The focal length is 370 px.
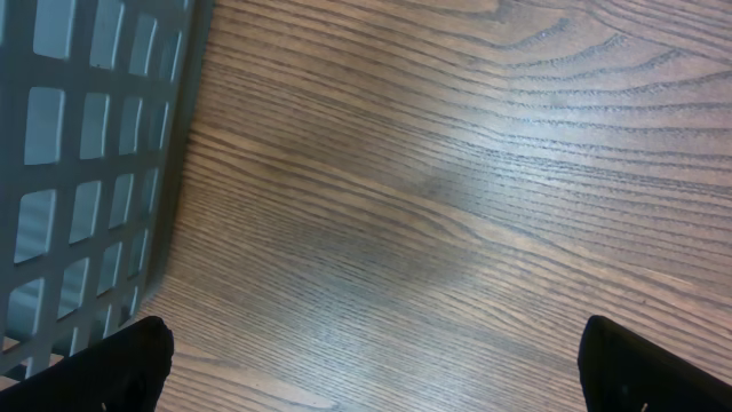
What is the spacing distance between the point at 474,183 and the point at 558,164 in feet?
0.17

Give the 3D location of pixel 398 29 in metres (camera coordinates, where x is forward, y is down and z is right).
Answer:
(0.219, -0.105, 0.018)

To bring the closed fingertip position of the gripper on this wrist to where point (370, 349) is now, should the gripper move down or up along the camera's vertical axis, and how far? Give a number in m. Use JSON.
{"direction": "down", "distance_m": 0.065}

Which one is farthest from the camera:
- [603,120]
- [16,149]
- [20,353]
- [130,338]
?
[603,120]

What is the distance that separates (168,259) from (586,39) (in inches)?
11.90

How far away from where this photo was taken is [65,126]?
0.13 meters

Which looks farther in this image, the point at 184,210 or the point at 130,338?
the point at 184,210

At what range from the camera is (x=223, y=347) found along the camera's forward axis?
272mm

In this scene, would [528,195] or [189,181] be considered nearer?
[528,195]

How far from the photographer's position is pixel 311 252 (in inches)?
9.84

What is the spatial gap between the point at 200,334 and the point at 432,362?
0.555 ft

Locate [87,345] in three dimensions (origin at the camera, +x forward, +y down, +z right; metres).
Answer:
(0.182, 0.068, -0.139)

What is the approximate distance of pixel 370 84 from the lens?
226 mm

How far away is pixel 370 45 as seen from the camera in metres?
0.22

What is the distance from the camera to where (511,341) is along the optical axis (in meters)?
0.24

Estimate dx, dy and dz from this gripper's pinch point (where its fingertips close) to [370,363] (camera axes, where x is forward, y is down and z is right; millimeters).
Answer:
(165, 76, 2)

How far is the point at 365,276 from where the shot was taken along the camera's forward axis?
0.816 ft

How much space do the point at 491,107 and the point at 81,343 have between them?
250 millimetres

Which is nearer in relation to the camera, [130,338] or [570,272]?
[130,338]

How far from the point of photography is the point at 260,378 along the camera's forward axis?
27.3cm

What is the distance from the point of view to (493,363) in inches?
9.81

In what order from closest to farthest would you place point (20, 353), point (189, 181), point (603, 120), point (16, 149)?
point (16, 149)
point (20, 353)
point (603, 120)
point (189, 181)

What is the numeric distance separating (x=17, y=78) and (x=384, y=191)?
174 mm

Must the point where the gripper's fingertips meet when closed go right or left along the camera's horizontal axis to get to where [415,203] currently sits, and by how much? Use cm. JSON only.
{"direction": "right", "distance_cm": 3.1}

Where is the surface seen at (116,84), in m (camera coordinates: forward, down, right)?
(0.151, -0.051, -0.104)

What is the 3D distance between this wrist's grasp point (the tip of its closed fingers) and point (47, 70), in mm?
131

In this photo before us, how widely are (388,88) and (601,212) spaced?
149mm
